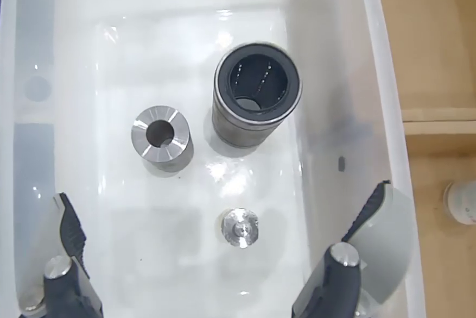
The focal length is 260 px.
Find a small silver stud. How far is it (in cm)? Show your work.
Position in the image: (240, 226)
Endpoints: (239, 207), (239, 247)
Span in the image = 247 - 207 = 40 px
Physical span: about 2.6 cm
Distance = focal length * physical span / span in the image = 260 * 2.6 / 40 = 16.9 cm
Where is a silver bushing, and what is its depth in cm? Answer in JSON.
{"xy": [159, 137], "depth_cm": 17.8}
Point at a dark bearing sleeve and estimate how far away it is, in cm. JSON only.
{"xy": [257, 94], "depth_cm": 19.0}
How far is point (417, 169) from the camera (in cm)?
21.3
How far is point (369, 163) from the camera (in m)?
0.135
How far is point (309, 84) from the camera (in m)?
0.203
